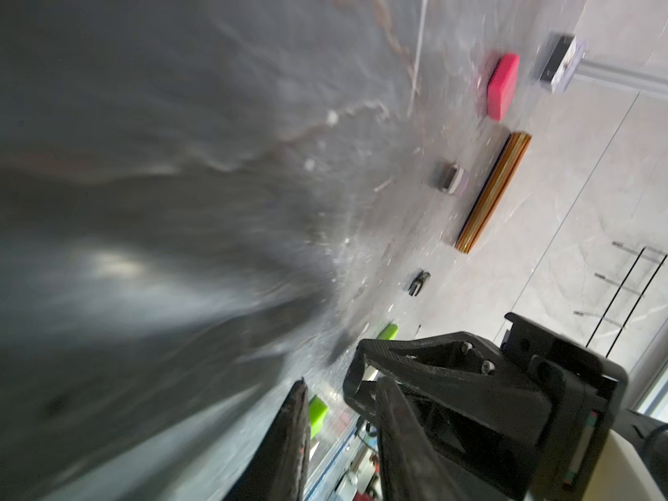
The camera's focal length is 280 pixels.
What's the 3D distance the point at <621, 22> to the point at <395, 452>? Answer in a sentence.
Taking depth into account, the point at <621, 22> and the point at <395, 452> are 82.6 cm apart.
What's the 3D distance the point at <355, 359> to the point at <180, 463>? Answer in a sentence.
Taking depth into account, the point at <355, 359> and the point at <180, 463> are 8.5 cm apart.
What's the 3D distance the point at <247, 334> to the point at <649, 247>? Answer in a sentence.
Taking depth into account, the point at <247, 334> and the point at <649, 247> are 88.8 cm apart.
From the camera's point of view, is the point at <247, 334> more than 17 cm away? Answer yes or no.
no
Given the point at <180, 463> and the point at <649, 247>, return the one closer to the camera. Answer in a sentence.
Of the point at <180, 463> and the point at <649, 247>, the shallower in depth is the point at <180, 463>.
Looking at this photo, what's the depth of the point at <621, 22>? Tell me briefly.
The point at <621, 22> sits 50.1 cm from the camera.
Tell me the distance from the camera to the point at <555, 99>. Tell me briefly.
The depth of the point at <555, 99> is 66.8 cm.
